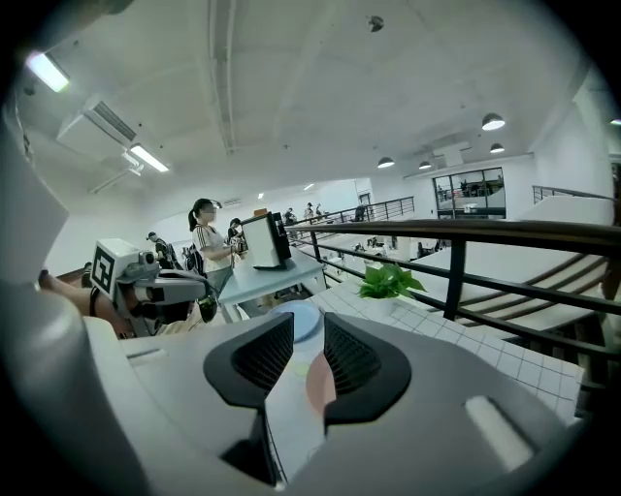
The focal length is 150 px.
Input: Between pixel (316, 163) and the blue plate, which is at greater depth?
Output: Probably pixel (316, 163).
Input: how far away is pixel (404, 216) from the camera in this shot
Output: Roughly 604 cm from the viewpoint.
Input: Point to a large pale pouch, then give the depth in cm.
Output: I don't see the large pale pouch anywhere in the frame.
